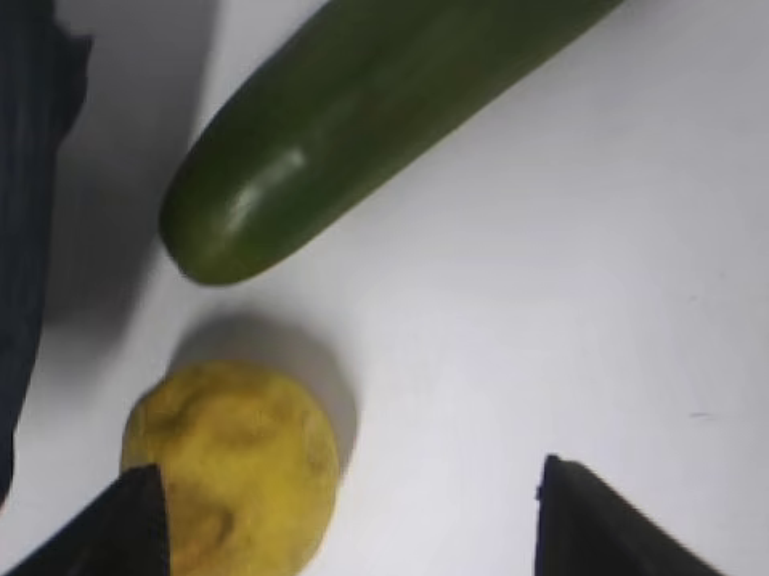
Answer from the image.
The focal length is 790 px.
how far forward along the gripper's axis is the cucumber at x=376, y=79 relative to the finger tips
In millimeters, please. 132mm
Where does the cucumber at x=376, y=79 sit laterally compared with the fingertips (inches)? 0.4in right
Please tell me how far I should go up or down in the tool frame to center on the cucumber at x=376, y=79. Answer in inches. 2.1in up
